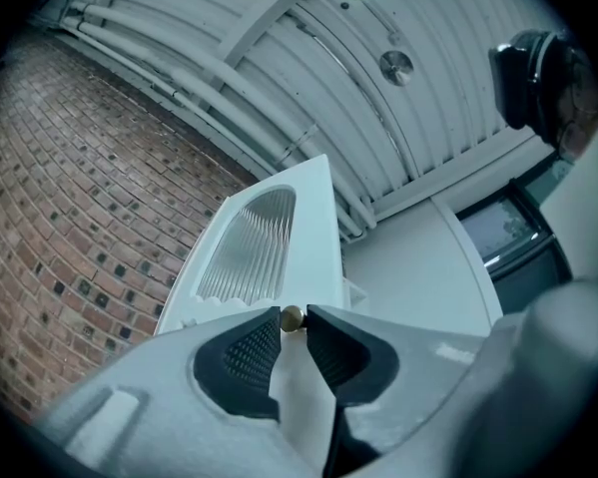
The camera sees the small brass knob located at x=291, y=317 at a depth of 11 cm.
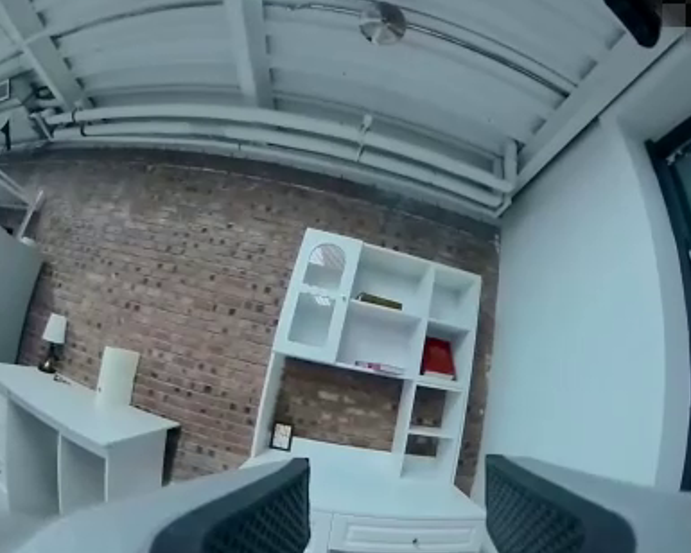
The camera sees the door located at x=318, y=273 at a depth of 140 cm.
